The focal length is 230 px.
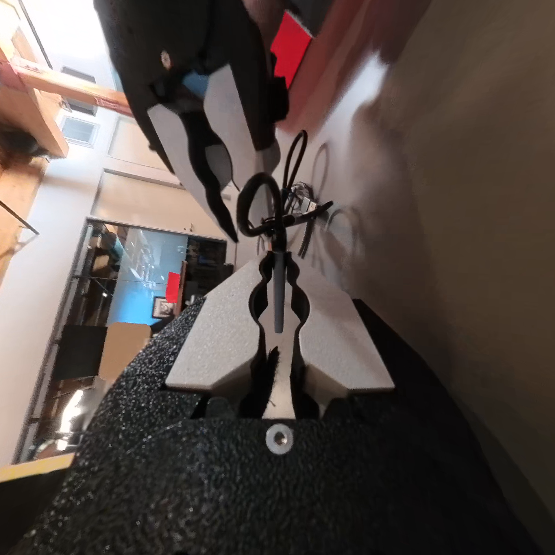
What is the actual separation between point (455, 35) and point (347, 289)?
0.13 metres

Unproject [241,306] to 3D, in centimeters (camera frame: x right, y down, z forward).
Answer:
(-1.4, 1.1, 9.1)

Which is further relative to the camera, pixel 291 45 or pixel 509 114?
pixel 291 45

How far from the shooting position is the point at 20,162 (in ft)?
11.11

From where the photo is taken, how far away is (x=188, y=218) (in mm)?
4246

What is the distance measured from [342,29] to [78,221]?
4585mm

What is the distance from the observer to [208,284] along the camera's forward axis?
4.05 metres

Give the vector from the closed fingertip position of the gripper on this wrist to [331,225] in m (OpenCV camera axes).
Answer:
(0.041, -0.025, 0.028)

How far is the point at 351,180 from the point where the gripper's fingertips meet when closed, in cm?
7.4

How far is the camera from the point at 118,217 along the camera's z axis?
3.81 metres

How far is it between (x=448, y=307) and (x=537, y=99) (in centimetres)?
7.2

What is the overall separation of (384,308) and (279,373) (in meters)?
0.15

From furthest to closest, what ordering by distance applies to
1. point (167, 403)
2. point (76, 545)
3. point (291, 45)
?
point (291, 45), point (167, 403), point (76, 545)

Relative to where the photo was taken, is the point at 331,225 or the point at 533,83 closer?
the point at 533,83

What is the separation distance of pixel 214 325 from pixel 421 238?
0.10m

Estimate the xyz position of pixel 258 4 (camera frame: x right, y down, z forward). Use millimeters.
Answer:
(-10, -150, 127)

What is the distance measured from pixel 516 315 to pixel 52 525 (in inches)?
4.87

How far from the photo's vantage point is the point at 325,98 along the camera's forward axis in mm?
214

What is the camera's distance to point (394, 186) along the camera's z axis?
4.96 inches

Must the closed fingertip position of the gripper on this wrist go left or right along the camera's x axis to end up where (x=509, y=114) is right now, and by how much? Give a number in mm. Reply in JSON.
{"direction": "right", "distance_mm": 80}

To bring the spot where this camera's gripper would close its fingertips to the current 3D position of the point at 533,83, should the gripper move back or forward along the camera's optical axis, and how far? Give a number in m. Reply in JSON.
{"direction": "back", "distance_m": 0.077}

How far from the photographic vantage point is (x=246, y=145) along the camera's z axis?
133mm

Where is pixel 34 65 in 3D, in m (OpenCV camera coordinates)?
(-2.768, -2.410, 2.650)

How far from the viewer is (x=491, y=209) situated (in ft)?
0.27

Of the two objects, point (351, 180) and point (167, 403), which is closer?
point (167, 403)

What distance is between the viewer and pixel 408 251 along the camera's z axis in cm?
11.2

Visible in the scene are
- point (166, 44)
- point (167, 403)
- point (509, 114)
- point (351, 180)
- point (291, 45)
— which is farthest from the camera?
point (291, 45)
